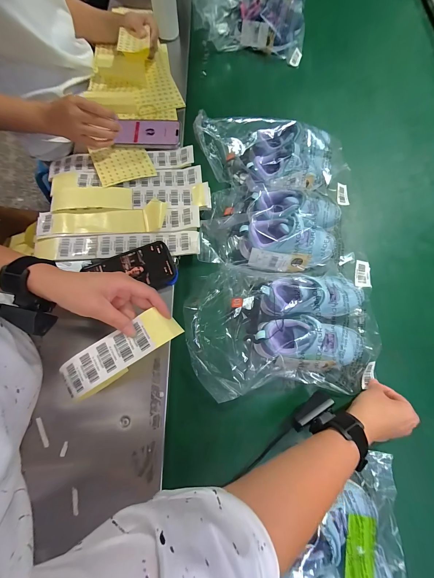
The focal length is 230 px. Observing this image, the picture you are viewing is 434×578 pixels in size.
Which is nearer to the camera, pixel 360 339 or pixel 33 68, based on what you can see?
pixel 360 339

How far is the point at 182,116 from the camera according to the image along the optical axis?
582 mm

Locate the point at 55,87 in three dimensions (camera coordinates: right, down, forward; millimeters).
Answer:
(-357, -445, 516)

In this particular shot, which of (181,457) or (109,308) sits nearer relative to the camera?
(109,308)

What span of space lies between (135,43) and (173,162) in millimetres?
332

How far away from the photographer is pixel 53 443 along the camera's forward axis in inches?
15.29

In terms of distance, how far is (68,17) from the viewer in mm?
527

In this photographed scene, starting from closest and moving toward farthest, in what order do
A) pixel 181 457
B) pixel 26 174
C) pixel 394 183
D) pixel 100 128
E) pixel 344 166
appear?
1. pixel 181 457
2. pixel 100 128
3. pixel 344 166
4. pixel 394 183
5. pixel 26 174

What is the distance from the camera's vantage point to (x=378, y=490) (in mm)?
356

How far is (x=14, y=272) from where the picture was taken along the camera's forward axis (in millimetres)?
281

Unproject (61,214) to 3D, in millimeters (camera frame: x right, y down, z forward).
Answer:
(-305, -148, 460)

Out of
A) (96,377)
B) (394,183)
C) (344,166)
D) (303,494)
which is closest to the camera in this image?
(303,494)

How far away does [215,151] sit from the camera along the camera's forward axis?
46.3 centimetres

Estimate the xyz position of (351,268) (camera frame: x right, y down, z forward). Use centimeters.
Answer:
(25.2, -3.8, 43.9)

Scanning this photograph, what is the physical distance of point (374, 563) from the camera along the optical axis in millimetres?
310

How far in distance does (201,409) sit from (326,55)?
5.592 feet

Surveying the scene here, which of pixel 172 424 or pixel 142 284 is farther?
pixel 172 424

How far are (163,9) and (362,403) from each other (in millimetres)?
1122

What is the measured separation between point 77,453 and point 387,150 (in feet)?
3.110

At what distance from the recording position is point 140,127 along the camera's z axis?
20.97 inches

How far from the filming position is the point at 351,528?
1.039 ft

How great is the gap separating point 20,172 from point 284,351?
1.615 m

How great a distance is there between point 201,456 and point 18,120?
0.705 metres
